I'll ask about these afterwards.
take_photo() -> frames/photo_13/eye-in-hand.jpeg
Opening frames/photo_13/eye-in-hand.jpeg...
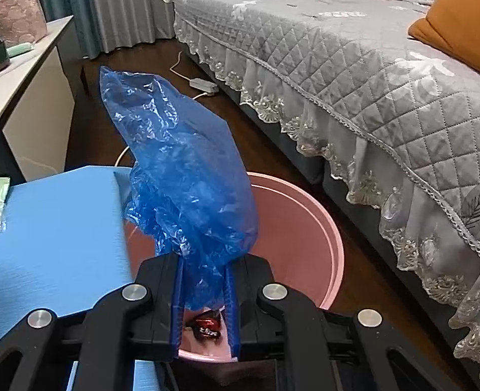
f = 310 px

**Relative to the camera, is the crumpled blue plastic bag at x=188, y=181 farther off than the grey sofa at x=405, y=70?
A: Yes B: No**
B

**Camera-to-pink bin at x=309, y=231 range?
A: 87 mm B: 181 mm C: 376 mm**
C

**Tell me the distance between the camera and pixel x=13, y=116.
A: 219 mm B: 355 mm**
B

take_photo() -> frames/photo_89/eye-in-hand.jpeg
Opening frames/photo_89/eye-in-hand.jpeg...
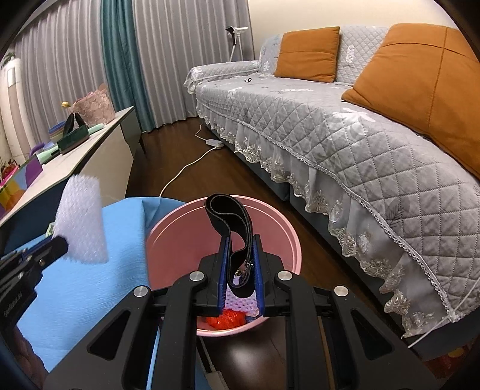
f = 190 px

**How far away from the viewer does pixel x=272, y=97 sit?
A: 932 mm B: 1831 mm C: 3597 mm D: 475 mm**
D

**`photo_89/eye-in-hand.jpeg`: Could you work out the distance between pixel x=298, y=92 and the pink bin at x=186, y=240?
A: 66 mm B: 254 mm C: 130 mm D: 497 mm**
D

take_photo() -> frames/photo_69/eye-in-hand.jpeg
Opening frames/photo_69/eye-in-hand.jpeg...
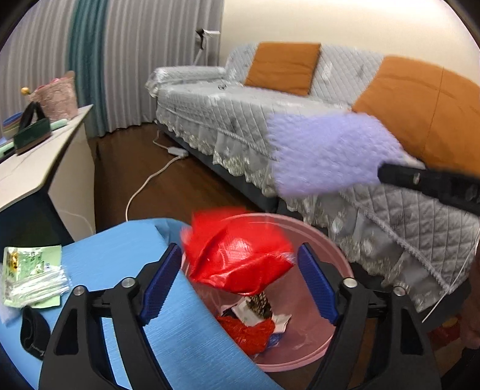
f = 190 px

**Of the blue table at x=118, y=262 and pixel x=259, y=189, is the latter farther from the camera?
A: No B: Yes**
B

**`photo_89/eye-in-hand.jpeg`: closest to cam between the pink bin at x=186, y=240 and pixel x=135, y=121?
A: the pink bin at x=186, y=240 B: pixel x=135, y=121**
A

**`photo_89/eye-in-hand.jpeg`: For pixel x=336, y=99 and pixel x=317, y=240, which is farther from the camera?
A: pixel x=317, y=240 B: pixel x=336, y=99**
A

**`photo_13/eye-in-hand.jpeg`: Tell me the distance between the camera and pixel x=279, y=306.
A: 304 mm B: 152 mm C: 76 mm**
C

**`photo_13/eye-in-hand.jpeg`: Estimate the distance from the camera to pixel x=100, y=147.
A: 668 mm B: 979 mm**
B

